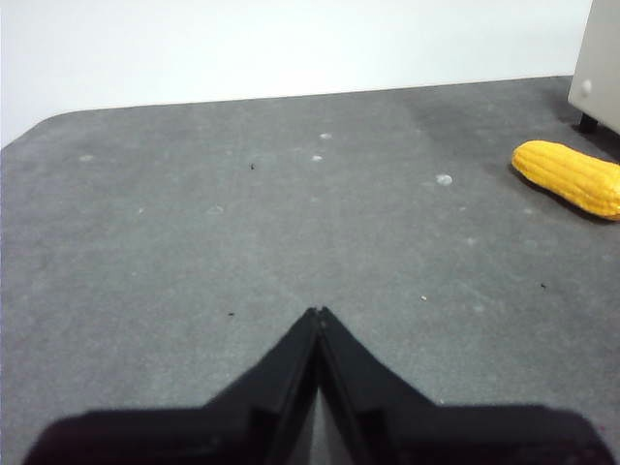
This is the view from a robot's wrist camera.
- the yellow corn cob left-right relation to gripper: Right
